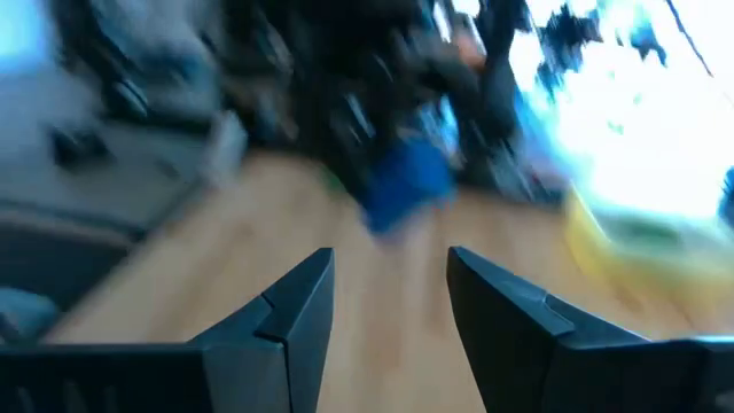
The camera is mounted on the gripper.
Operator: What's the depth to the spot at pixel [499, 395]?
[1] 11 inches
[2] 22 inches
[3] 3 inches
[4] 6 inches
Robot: [3] 3 inches
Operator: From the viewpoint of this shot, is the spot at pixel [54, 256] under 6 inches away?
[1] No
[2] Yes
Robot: [1] No
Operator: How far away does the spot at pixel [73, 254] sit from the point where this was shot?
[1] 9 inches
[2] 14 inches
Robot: [2] 14 inches
